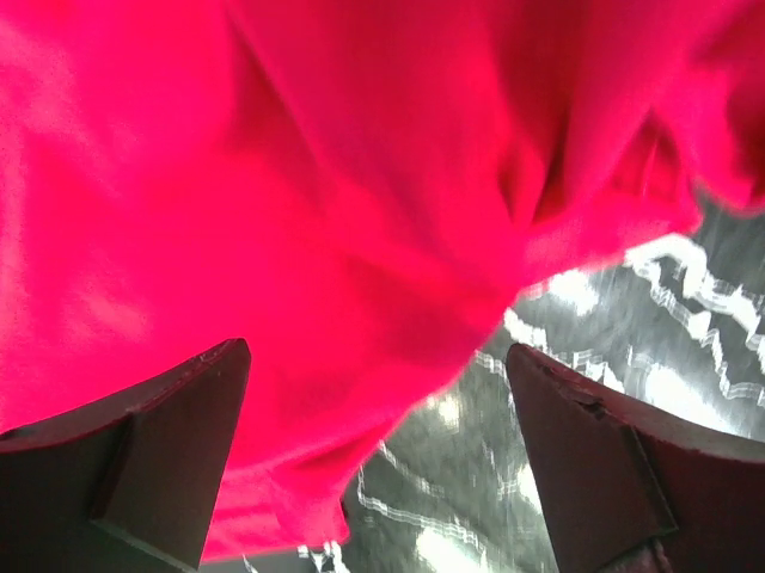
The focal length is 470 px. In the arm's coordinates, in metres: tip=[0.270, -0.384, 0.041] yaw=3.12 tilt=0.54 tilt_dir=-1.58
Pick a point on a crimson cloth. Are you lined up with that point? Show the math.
Crimson cloth: pixel (330, 182)
Going straight down, the gripper lands at: (379, 321)
Offset right in the image ≈ -0.017 m
Offset up in the image ≈ 0.051 m
Image right, in the arm's axes = (cos(yaw), sin(yaw)) = (cos(3.12), sin(3.12)) = (-1.000, 0.022)
Image up, in the arm's axes = (-sin(yaw), cos(yaw)) = (-0.022, -1.000)
Move = offset right × image right + offset up × image up = -0.017 × (-1.000, 0.022) + 0.051 × (-0.022, -1.000) = (0.016, -0.051) m
Target = tip + move = (0.270, -0.384) + (0.016, -0.051) = (0.286, -0.435) m
Length of the move = √(0.016² + (-0.051)²) = 0.053 m
Lined up (within 0.02 m)? 0.053 ≥ 0.02, so no
